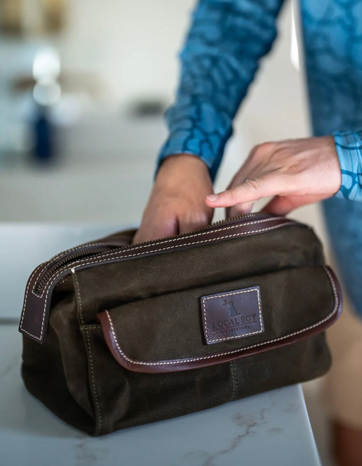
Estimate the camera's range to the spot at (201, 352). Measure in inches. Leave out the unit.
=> 24.8
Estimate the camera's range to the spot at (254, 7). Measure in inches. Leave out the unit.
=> 33.9
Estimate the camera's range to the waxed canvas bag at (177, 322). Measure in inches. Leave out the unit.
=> 24.4
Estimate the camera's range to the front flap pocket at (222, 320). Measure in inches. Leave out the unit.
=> 25.1
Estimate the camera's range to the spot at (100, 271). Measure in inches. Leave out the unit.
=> 24.3
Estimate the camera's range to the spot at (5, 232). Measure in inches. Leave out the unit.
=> 35.2
